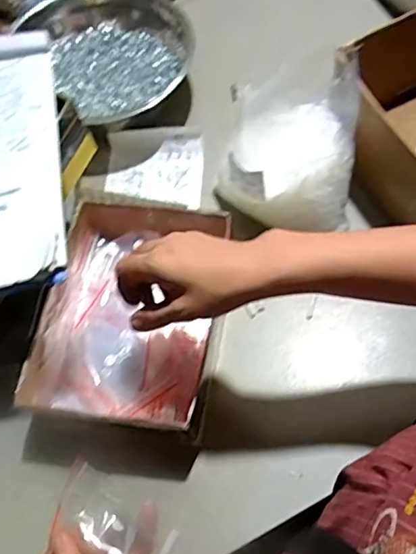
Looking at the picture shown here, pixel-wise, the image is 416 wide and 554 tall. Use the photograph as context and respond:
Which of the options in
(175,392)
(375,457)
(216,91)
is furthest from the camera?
(216,91)

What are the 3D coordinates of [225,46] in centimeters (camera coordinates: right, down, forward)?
(3.4, -31.3, 80.8)

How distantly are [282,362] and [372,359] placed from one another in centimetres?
10.3

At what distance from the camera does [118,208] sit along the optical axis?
2.063 ft

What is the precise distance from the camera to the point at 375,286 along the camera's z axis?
416mm

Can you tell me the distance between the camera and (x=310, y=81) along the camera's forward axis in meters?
0.714

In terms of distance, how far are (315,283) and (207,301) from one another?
0.284 ft

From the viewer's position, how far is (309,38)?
78.8 cm

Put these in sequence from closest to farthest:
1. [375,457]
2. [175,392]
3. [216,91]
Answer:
1. [375,457]
2. [175,392]
3. [216,91]

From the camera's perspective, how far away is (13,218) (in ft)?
1.703

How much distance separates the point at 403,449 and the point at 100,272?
39.3cm

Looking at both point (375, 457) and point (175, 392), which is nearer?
point (375, 457)

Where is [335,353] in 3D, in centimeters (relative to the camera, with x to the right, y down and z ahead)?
(14.9, 9.0, 57.9)

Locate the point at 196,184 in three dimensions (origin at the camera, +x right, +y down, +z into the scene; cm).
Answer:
(-0.8, -11.1, 71.7)

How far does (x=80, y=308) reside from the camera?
61.3 cm

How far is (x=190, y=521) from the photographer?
503 mm

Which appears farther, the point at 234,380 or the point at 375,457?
the point at 234,380

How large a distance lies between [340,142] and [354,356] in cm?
24.4

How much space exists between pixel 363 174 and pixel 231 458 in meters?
0.372

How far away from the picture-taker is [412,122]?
71.9cm

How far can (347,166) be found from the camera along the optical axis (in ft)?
2.045

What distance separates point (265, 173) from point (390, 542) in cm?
40.7
